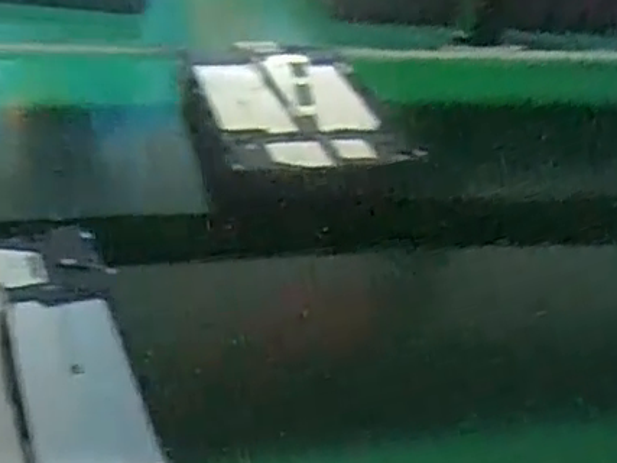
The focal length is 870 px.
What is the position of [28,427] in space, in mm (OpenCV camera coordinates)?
(-130, 91, 401)

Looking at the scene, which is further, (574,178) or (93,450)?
(574,178)

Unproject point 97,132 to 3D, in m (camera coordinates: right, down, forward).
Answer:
(-0.306, -0.144, 1.256)

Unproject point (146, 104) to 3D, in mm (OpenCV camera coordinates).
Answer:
(-238, -186, 1273)

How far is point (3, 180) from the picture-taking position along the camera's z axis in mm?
1177

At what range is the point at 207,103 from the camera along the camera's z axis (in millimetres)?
693

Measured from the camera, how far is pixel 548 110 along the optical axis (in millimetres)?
1076

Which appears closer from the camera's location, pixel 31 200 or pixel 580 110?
pixel 580 110

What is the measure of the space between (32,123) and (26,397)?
86.8cm

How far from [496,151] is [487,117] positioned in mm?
42

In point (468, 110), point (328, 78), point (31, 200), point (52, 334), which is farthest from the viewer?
point (31, 200)

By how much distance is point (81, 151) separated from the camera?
1.25m

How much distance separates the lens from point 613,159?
109.6 cm

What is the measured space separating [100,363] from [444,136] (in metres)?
0.71

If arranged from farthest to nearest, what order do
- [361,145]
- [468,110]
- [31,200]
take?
[31,200], [468,110], [361,145]

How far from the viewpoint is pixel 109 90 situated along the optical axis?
125.3 cm

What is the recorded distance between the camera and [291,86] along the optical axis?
751mm

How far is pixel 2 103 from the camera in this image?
1190mm

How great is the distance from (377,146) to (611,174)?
53.2cm

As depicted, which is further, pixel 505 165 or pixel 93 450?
pixel 505 165

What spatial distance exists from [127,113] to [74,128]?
0.264 feet

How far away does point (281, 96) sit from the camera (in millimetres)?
733

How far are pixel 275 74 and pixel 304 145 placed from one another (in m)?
0.12
